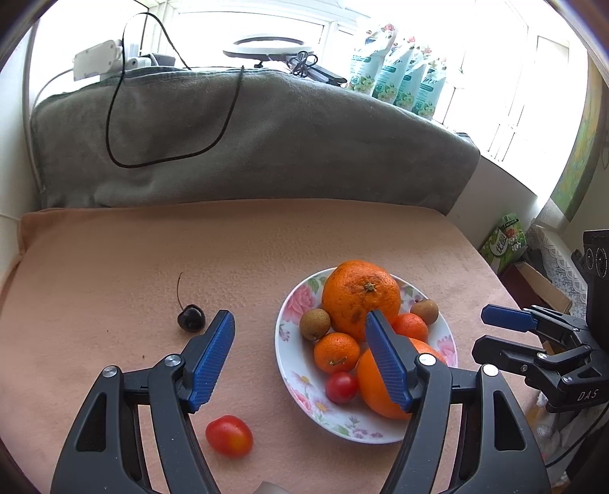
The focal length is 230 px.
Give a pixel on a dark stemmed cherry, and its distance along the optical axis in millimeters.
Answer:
(190, 317), 180 millimeters

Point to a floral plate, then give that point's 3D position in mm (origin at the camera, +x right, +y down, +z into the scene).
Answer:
[293,304], at (-6, 46, 204)

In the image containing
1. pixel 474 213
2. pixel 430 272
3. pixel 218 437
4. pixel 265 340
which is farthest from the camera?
pixel 474 213

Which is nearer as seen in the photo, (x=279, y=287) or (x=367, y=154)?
(x=279, y=287)

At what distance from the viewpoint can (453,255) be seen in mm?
366

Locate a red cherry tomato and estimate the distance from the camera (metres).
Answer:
[230, 435], 0.112 metres

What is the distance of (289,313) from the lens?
0.641ft

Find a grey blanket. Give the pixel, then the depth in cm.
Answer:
(247, 144), 25.7 cm

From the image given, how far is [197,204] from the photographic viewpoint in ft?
1.004

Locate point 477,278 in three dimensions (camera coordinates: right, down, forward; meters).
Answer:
(0.317, 0.046, 0.328)

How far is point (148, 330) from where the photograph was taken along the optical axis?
17.5cm

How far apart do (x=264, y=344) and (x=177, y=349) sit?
3.12 inches

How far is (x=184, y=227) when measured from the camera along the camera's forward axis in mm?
277

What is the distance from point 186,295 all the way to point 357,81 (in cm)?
51.4

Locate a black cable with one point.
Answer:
(109, 152)

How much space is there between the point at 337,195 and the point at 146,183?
0.290m

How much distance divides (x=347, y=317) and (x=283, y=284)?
9.1cm

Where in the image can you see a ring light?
(272, 46)

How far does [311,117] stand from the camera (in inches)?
10.12

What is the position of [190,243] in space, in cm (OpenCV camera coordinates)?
(-13.4, -1.2, 26.3)

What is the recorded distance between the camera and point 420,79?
389mm

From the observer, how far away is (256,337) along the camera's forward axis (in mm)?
200

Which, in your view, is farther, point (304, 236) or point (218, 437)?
point (304, 236)
